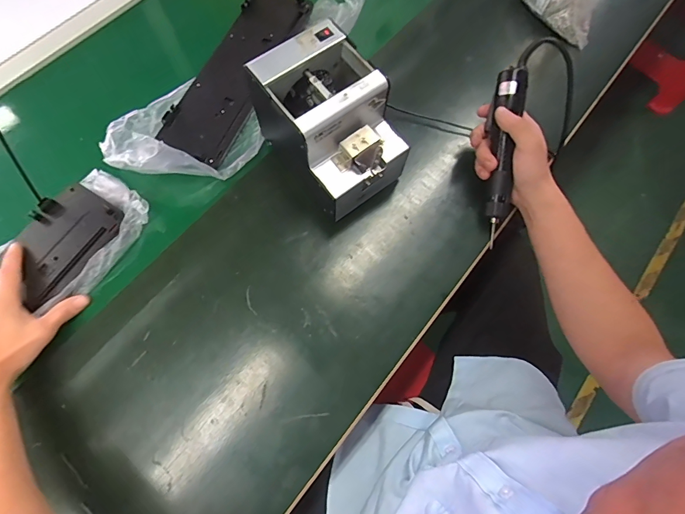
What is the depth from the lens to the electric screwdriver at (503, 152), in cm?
50.6
